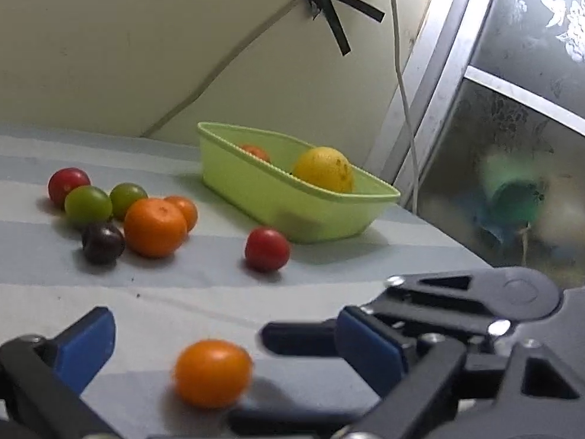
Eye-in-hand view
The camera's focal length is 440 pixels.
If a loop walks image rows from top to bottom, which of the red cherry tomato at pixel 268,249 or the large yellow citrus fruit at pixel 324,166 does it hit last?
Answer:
the red cherry tomato
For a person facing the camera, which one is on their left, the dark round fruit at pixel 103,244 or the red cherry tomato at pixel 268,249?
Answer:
the red cherry tomato
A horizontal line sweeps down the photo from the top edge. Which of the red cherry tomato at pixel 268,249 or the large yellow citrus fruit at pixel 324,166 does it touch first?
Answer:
the large yellow citrus fruit
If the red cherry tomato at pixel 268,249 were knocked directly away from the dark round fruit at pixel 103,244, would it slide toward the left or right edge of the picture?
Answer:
right
